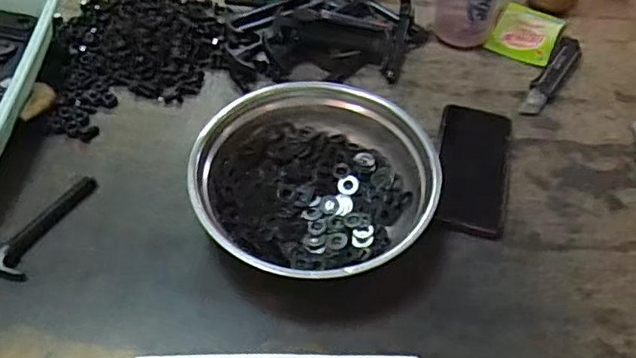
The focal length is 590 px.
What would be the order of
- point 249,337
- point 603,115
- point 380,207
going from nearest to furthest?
point 249,337
point 380,207
point 603,115

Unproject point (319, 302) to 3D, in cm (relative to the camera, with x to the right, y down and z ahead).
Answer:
(0.2, 10.7, 50.9)

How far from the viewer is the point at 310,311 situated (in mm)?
506

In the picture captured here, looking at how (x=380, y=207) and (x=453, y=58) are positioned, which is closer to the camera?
(x=380, y=207)

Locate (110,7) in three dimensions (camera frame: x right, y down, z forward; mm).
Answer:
(-262, -215, 740)

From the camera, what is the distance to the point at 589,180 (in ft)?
2.030

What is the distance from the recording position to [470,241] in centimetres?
55.6

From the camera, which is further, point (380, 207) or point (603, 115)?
point (603, 115)

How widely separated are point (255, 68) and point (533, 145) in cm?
33.0

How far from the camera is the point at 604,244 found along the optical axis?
564 millimetres

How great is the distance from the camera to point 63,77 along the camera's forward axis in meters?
0.662

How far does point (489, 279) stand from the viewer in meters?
0.532

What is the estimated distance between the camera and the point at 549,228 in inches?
22.60

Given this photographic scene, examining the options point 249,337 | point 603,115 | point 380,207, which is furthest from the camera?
point 603,115

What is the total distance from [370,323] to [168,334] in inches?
6.70

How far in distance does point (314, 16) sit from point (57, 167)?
1.084 feet

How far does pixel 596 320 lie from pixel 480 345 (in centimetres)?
11.1

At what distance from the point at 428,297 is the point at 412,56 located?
343 millimetres

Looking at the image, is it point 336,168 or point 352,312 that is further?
point 336,168

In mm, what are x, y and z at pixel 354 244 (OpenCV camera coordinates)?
(33, 59, 537)

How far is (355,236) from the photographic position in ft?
1.787

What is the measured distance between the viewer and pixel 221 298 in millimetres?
511

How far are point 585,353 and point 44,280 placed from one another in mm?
465
